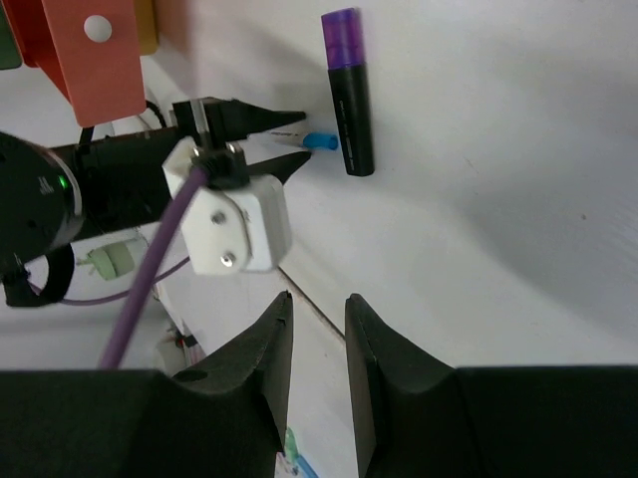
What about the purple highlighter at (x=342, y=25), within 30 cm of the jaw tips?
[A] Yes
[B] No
A
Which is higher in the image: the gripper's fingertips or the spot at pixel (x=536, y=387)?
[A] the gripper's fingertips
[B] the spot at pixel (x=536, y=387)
A
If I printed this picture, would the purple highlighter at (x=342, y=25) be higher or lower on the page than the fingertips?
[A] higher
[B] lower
A
